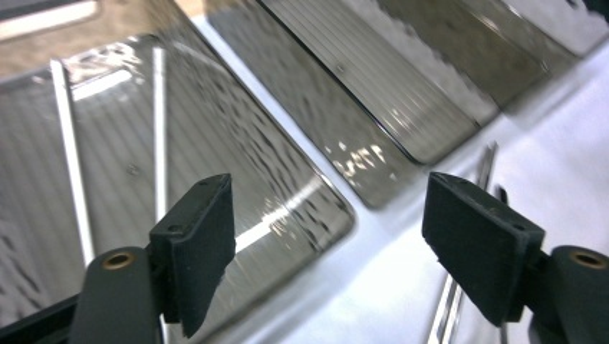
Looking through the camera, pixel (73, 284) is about 18.4 cm away.
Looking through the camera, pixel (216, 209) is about 8.3 cm away.
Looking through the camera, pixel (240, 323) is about 18.9 cm away.
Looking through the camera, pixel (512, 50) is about 23.9 cm away.
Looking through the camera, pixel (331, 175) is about 24.8 cm away.
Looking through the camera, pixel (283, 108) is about 26.7 cm away.
